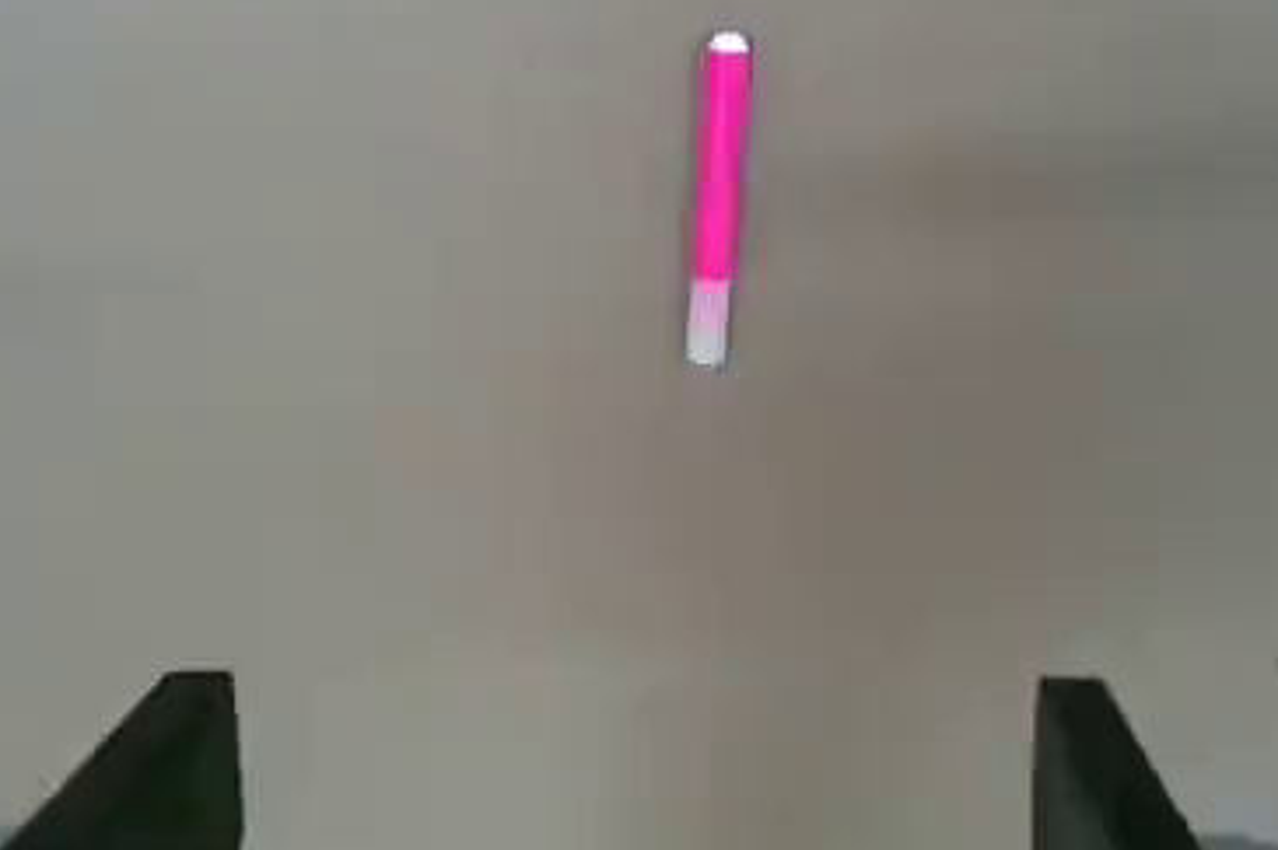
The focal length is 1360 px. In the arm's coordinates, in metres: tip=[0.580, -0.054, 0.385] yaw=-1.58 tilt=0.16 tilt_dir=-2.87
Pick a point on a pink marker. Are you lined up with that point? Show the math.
Pink marker: pixel (723, 131)
Going straight down, the gripper lands at: (667, 113)
Offset right in the picture ~ 0.022 m
Offset up in the picture ~ -0.006 m
Picture right, in the arm's axes = (cos(yaw), sin(yaw)) = (cos(-1.58), sin(-1.58)) = (-0.009, -1.000)
Picture up, in the arm's axes = (-sin(yaw), cos(yaw)) = (1.000, -0.009)
Move = offset right * picture right + offset up * picture up = 0.022 * (-0.009, -1.000) + (-0.006) * (1.000, -0.009) = (-0.006, -0.022) m
Target = tip + move = (0.580, -0.054) + (-0.006, -0.022) = (0.574, -0.076) m
Distance to move = sqrt((-0.006)**2 + (-0.022)**2) = 0.023 m
Lined up (within 0.02 m)? 0.023 >= 0.02, so no
